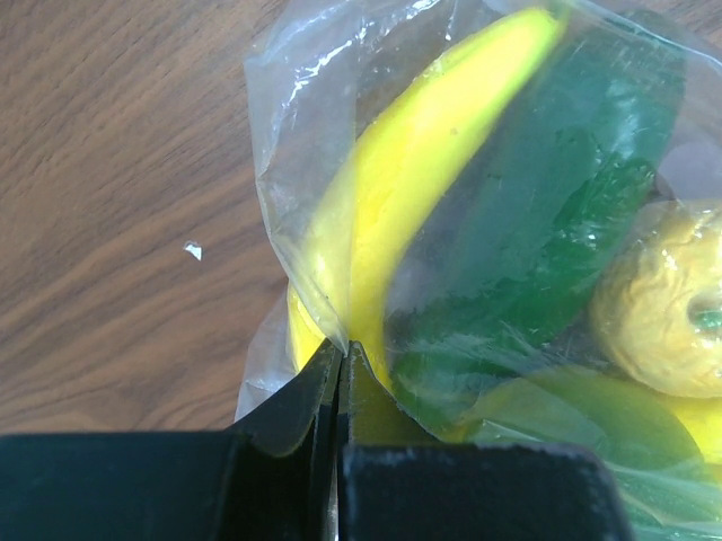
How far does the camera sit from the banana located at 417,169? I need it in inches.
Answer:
6.0 in
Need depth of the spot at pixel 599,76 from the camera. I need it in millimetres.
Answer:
141 mm
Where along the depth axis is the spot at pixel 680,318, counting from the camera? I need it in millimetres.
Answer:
153 mm
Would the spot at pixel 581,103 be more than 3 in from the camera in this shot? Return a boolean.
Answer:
true
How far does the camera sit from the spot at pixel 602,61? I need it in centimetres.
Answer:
14.0 cm
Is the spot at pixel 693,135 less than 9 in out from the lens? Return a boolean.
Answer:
true
